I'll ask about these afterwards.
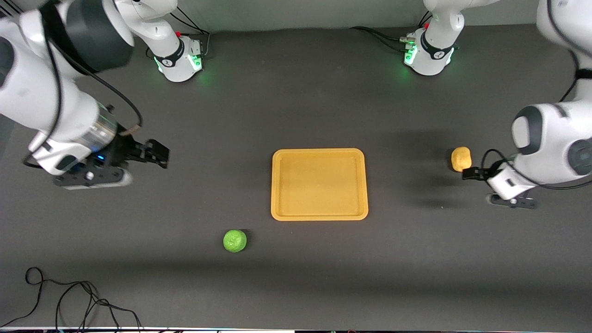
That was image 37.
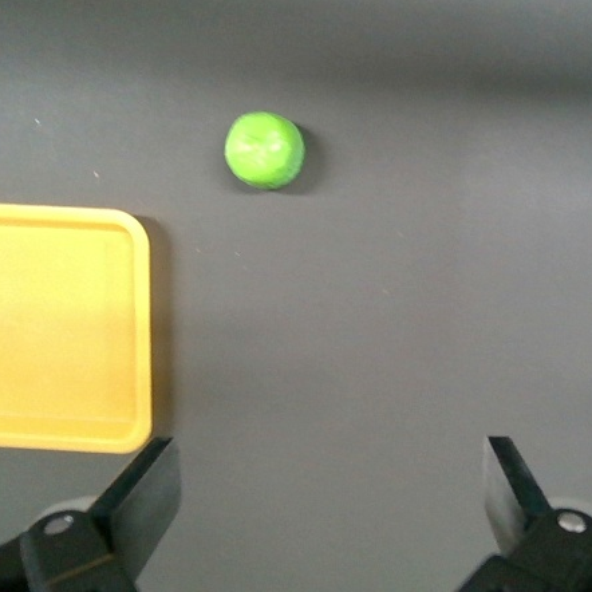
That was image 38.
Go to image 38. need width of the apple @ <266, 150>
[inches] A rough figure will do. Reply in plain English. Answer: Close to 3 inches.
